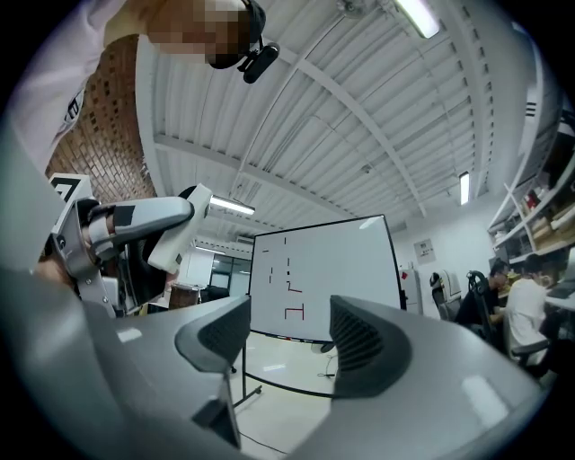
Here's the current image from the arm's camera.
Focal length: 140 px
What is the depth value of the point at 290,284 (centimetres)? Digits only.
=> 102
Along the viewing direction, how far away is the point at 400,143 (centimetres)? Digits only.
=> 139
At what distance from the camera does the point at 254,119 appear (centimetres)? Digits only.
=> 132
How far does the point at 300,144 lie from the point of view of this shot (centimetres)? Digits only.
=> 163
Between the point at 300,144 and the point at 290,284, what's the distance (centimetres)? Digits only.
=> 171
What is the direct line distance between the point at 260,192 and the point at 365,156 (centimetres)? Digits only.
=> 195
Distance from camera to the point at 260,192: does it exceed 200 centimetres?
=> Yes.
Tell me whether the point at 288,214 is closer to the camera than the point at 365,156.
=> No.
